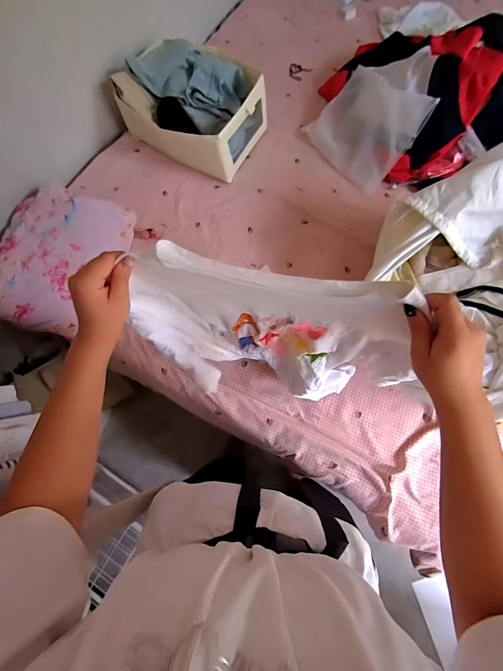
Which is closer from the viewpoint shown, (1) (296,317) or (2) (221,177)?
(1) (296,317)

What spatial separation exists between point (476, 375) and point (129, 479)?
130.1 cm

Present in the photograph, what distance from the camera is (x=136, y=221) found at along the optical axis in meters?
0.936

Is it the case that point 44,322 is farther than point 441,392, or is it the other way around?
point 44,322

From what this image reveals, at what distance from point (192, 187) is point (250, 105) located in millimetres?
283

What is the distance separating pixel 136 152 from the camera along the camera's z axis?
1020 millimetres

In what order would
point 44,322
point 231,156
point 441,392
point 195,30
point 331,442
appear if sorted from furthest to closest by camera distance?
point 195,30
point 231,156
point 44,322
point 331,442
point 441,392

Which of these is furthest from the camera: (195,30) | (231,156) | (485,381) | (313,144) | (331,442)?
(195,30)

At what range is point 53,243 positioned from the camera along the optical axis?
2.679 ft

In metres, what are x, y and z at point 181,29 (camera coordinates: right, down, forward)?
(-0.271, -1.191, 1.180)

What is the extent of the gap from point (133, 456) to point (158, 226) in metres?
0.917

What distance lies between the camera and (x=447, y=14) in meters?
1.146

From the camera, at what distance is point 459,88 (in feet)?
2.766

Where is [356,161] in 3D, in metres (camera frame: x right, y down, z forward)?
(0.335, -0.554, 0.964)

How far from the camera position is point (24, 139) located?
84.0 cm

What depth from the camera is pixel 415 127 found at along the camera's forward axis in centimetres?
87.4

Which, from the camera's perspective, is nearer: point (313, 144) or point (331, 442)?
point (331, 442)

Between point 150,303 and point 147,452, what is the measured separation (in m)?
1.046

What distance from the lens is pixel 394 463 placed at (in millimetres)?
714

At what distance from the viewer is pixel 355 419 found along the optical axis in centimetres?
75.3

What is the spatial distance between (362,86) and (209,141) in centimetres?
52.0

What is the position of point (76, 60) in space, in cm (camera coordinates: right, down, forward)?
(-53.5, -84.3, 92.9)

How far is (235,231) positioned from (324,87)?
67.8 centimetres
